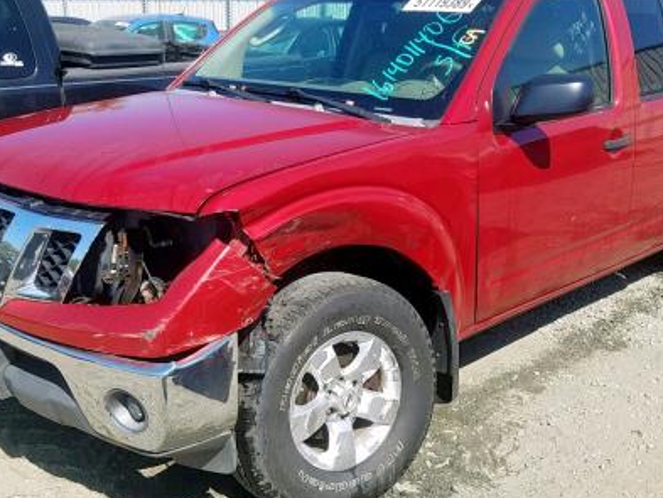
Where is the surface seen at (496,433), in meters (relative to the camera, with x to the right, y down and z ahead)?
(0.72, 0.80, 3.72)

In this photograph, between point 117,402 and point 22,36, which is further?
point 22,36

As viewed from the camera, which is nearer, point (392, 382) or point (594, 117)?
point (392, 382)

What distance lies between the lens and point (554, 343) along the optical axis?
4684mm

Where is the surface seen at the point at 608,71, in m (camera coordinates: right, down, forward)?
(1.34, -0.86, 4.08)

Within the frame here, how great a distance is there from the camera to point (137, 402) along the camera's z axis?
2534mm

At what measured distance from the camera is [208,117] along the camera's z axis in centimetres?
330

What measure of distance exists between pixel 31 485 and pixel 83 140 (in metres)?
1.32

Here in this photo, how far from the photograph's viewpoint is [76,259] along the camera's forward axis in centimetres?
259

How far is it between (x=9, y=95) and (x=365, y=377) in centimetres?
323

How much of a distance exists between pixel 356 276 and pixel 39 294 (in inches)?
41.5

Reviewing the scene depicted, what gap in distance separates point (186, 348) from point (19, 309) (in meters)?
0.59

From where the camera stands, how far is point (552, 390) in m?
4.12

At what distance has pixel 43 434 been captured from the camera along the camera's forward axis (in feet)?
11.9

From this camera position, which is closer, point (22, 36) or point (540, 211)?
point (540, 211)

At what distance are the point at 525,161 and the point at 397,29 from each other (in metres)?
0.82

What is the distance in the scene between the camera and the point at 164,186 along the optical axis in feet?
8.38

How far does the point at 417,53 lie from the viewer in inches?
141

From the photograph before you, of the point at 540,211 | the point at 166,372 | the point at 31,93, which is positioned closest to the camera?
the point at 166,372

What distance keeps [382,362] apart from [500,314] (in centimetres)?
85

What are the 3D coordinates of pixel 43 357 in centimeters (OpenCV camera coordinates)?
(-89, 33, 266)

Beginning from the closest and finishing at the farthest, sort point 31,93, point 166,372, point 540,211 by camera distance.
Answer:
point 166,372
point 540,211
point 31,93

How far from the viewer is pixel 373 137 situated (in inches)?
121
